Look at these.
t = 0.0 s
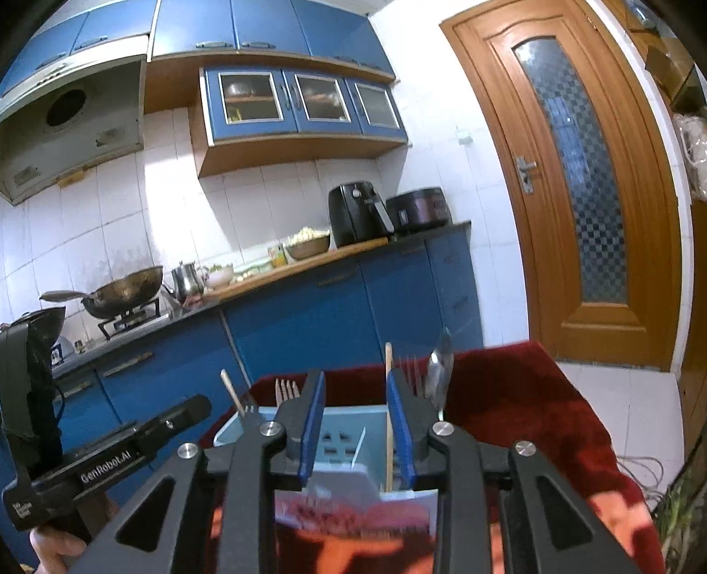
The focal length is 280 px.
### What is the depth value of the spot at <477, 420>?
0.282 metres

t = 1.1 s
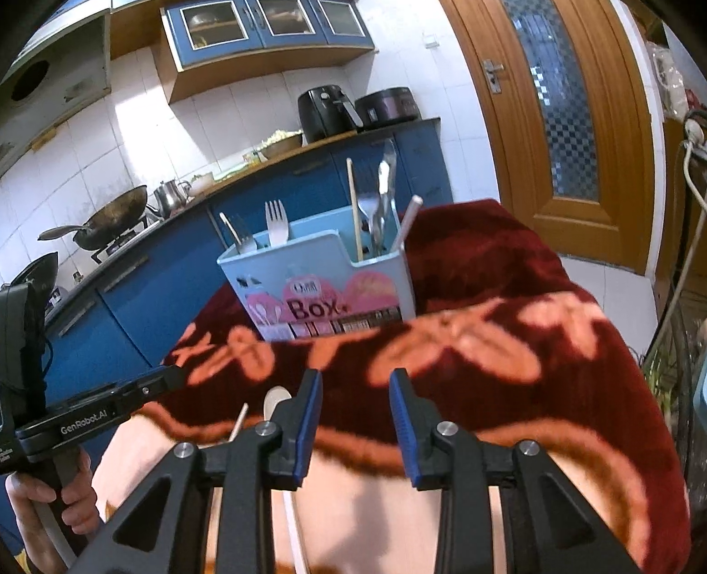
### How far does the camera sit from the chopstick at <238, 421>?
0.213 metres

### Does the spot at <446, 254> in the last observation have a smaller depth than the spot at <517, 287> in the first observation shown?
Yes

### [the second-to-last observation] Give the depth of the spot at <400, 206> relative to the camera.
1.337 metres

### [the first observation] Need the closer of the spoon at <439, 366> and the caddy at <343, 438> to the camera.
The spoon

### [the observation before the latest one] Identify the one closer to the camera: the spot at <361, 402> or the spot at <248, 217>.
The spot at <361, 402>

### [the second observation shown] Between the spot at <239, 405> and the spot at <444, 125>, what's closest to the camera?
The spot at <239, 405>

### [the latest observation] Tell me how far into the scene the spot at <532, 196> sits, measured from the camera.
1.154 metres

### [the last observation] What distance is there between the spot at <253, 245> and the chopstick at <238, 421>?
0.198 metres

